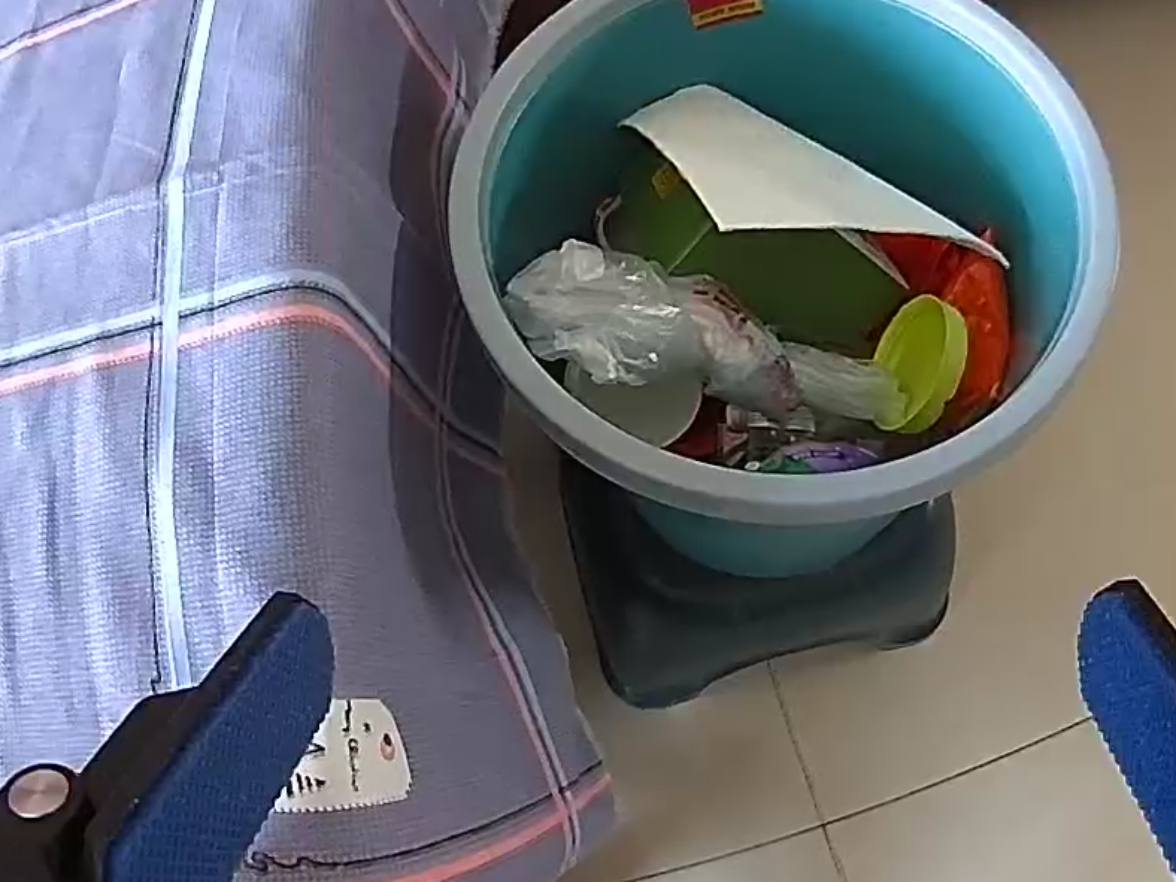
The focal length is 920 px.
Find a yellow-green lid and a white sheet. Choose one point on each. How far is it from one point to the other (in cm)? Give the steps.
Yellow-green lid: at (931, 352), depth ≈ 34.6 cm
White sheet: at (794, 170), depth ≈ 33.7 cm
Offset in the image plane ≈ 8.7 cm
Depth offset = 34.6 - 33.7 = 0.9 cm
Straight-line distance = sqrt(offset in the image plane^2 + depth offset^2) = sqrt(8.7^2 + 0.9^2) = 8.7 cm
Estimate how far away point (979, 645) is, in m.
0.645
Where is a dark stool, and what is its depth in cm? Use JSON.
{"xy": [764, 618], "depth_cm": 55.8}
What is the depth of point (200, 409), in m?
0.219
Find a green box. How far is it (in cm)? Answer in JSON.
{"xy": [794, 276], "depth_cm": 36.7}
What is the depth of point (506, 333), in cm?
28.4
